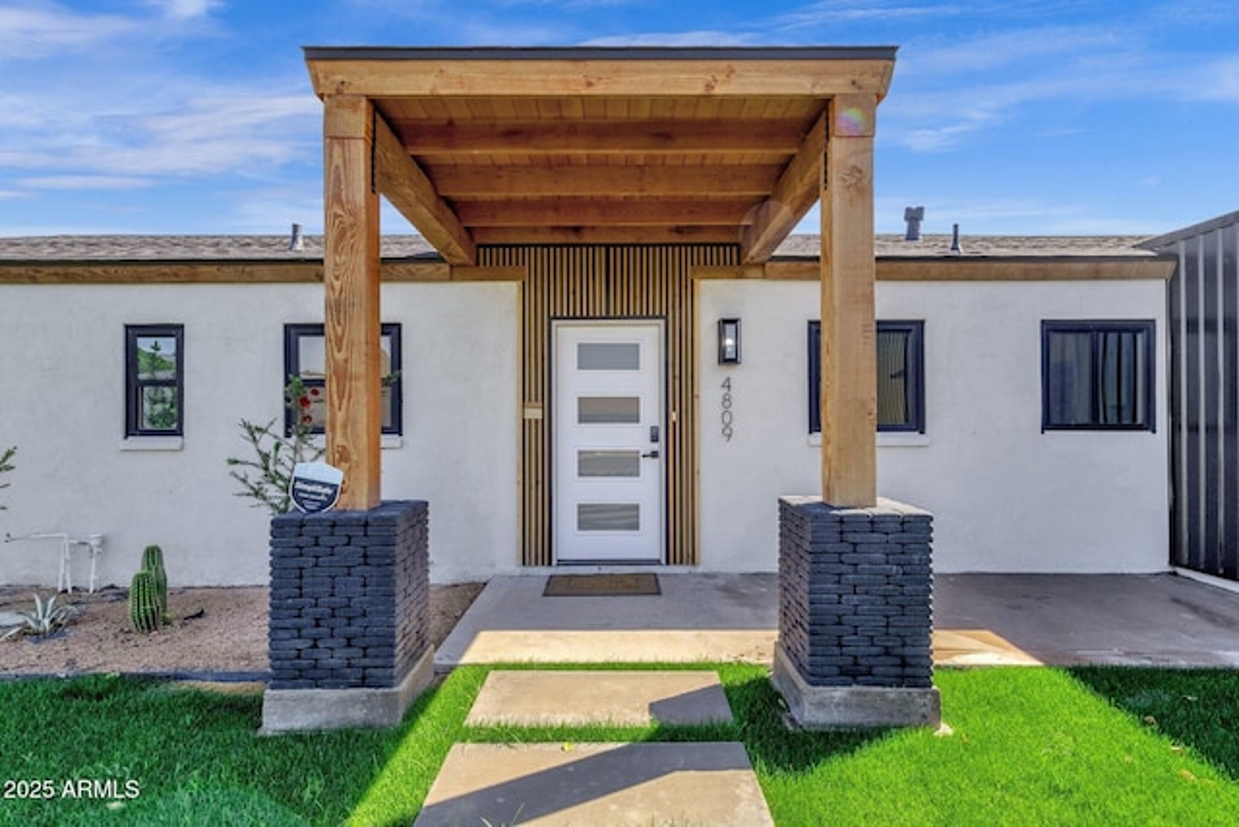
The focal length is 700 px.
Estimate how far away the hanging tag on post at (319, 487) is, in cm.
324.0
